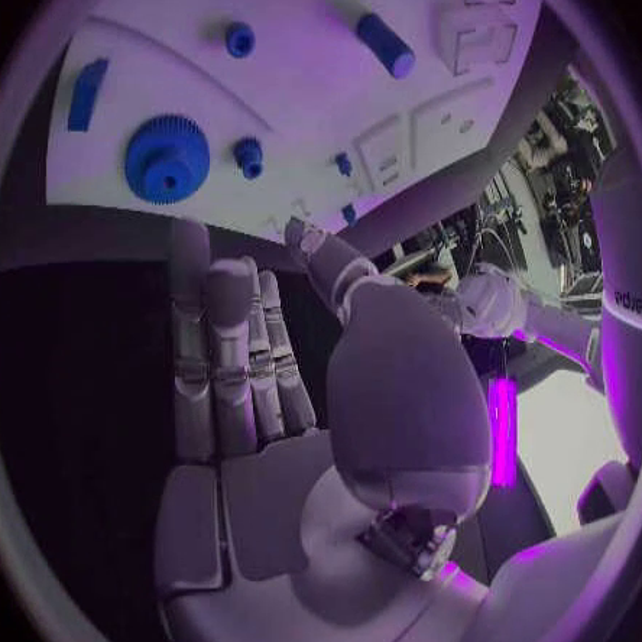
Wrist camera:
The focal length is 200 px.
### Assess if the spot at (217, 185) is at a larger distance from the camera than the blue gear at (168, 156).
Yes.

